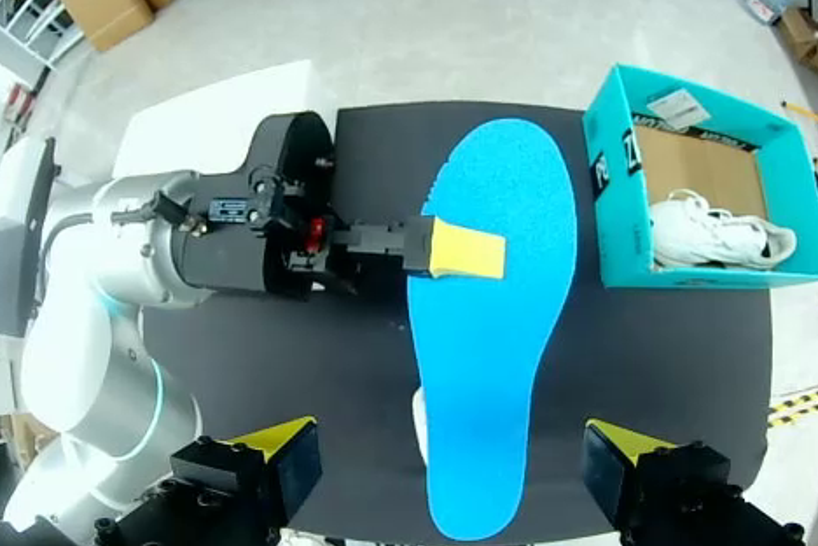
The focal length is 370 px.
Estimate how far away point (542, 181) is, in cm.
19.8
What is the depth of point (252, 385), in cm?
51.1
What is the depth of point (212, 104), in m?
0.405
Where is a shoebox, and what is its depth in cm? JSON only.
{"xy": [663, 135], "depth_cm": 53.3}
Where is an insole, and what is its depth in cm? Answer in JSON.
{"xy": [479, 329], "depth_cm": 19.4}
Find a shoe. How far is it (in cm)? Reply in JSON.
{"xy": [693, 233], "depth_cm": 44.5}
